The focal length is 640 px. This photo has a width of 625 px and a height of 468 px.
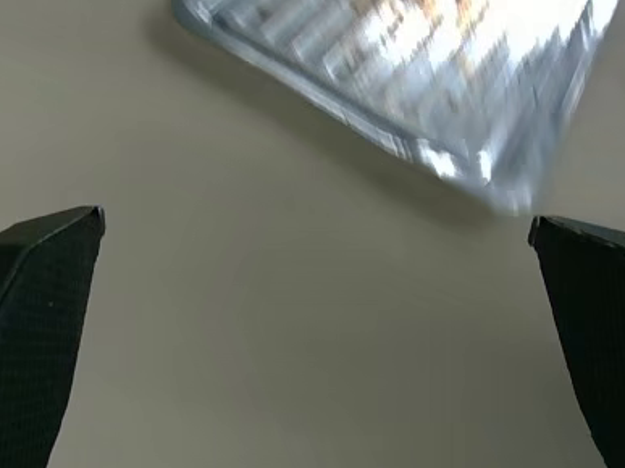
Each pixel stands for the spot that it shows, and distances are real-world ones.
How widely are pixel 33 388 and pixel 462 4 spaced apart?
9.40 inches

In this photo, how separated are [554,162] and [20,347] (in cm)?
18.8

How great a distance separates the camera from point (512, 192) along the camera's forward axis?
0.666 ft

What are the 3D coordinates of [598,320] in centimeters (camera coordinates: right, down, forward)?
(3.7, 1.1, 8.4)

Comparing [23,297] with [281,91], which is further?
[281,91]

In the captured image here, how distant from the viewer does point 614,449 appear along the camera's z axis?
0.080m

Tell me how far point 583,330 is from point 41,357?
0.070 m

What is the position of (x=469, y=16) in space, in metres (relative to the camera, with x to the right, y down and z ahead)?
(0.063, -0.088, 0.256)

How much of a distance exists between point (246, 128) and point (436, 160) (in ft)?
0.203

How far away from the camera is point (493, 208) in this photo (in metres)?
0.198

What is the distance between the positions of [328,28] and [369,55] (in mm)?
19

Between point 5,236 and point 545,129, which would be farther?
point 545,129

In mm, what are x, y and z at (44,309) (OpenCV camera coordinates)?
(-32, 9, 75)

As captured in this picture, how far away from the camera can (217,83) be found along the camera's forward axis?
208 mm

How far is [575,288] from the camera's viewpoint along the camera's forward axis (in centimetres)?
9.1

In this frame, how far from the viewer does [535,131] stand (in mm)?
222

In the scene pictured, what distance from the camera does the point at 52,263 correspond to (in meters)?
0.079

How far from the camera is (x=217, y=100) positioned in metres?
0.204

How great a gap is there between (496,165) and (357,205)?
0.052 meters

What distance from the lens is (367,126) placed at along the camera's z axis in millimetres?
210

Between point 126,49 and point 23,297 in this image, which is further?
point 126,49
